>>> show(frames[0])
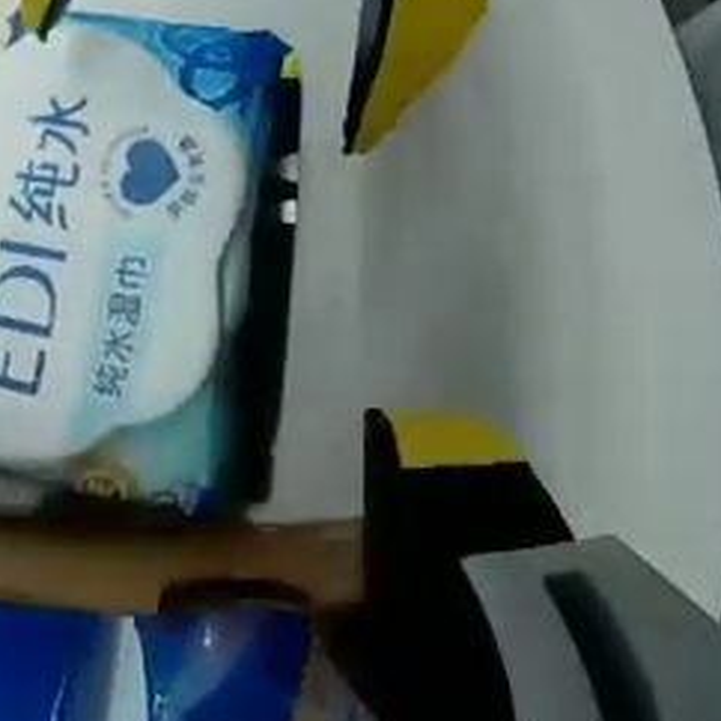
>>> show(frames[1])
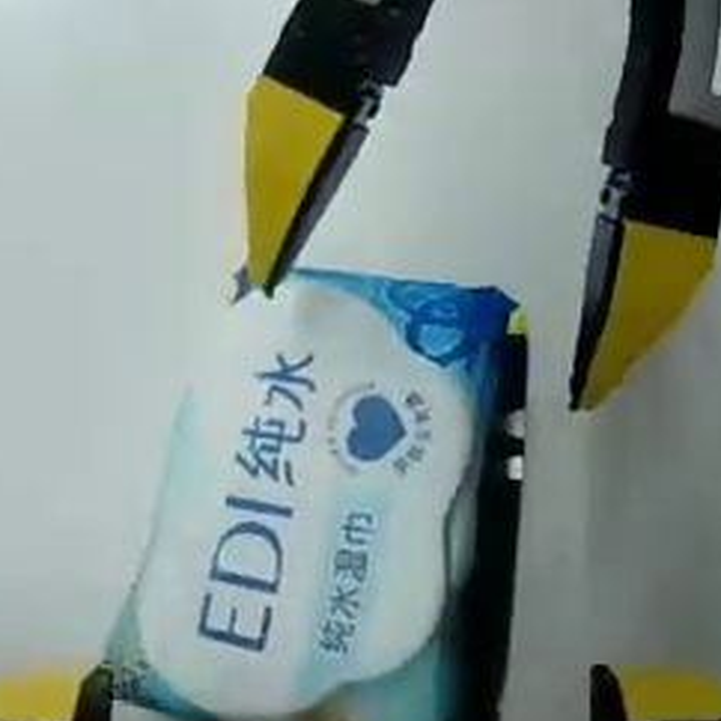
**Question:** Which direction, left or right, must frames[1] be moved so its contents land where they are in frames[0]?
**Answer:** left

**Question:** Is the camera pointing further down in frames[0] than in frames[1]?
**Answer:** yes

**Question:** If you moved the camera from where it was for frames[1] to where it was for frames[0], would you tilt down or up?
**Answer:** down

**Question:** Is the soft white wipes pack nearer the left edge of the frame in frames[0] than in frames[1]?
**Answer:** yes

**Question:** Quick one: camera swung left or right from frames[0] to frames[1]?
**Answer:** left

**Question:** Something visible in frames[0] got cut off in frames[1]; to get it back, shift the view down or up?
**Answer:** down

